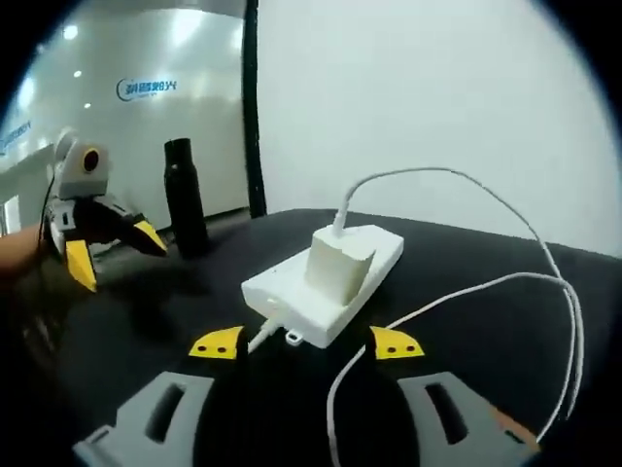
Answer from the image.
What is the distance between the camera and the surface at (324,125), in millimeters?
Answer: 545 mm
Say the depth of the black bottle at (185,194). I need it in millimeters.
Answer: 302 mm
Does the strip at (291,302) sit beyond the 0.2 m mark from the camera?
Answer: no
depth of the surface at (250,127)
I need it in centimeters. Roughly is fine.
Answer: 73 cm
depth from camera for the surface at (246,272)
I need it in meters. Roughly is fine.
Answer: 0.27 m
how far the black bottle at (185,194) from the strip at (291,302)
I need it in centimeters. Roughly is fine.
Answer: 28 cm
